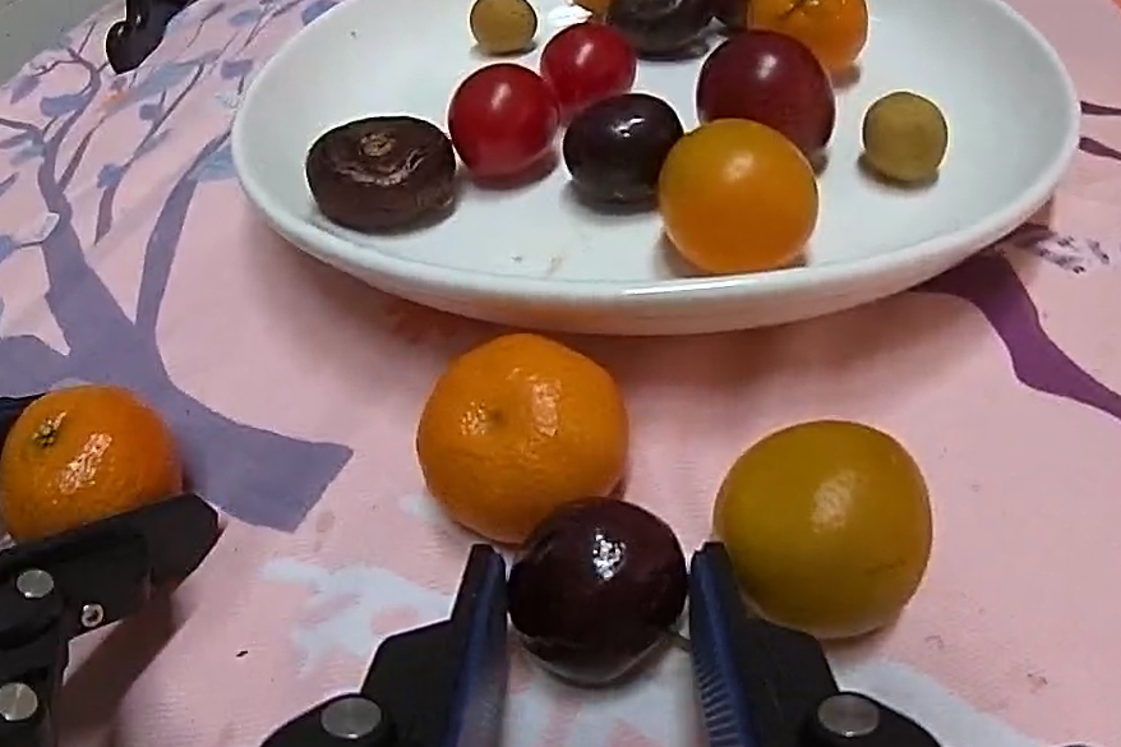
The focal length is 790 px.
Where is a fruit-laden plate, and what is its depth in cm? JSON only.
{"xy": [533, 253], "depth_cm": 19.3}
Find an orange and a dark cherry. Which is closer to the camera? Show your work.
Orange: pixel (525, 427), depth ~ 13.2 cm
Dark cherry: pixel (617, 144), depth ~ 18.9 cm
Comparison: 13.2 < 18.9
Closer to the camera: orange
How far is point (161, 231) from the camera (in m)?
0.230
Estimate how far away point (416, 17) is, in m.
0.285
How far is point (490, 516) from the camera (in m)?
0.135
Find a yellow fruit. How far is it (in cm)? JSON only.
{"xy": [822, 519], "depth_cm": 11.6}
